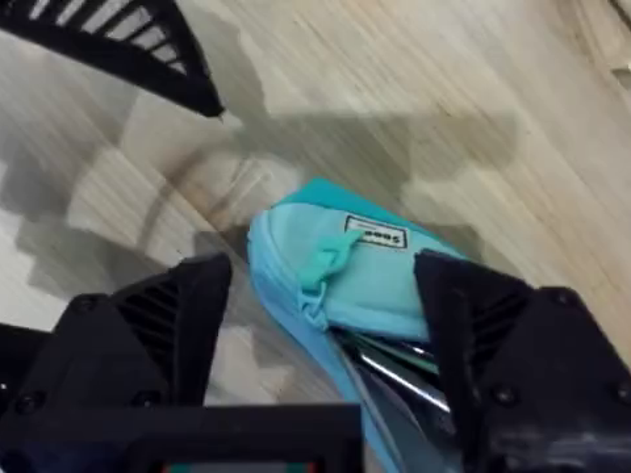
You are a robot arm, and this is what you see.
The distance between the lens and the spot at pixel (289, 104) is 27.3 cm.
Of the two, the spot at pixel (162, 432) and the spot at pixel (572, 41), the farther is the spot at pixel (572, 41).
Taking depth into account, the spot at pixel (547, 239) and the spot at pixel (162, 432) are 25.9 cm apart.
The estimated distance from the spot at pixel (354, 180) to the spot at pixel (289, 104) is 5.7 cm.
Relative to the camera, the spot at pixel (78, 427) sits at a depth of 10.1 cm.
